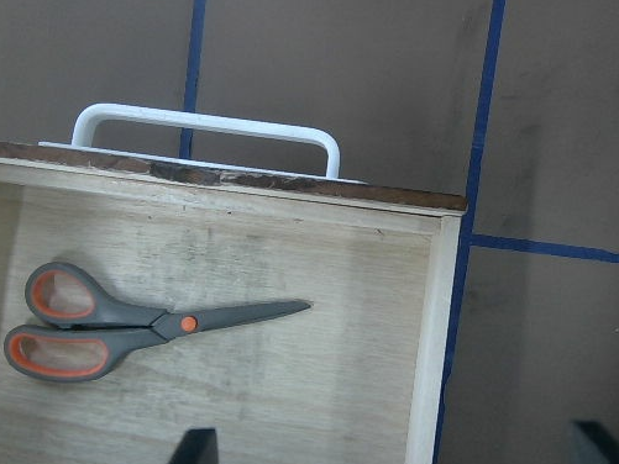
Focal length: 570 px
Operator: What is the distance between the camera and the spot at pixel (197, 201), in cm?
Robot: Its depth is about 35.7 centimeters.
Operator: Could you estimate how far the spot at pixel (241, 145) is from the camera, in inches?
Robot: The camera is 19.1 inches from the spot at pixel (241, 145).
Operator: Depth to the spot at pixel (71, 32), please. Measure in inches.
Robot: About 19.2 inches from the camera.
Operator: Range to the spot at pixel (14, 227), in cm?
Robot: That's 40.2 centimeters.
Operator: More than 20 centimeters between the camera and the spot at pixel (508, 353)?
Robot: Yep
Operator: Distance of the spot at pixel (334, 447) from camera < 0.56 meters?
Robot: Yep
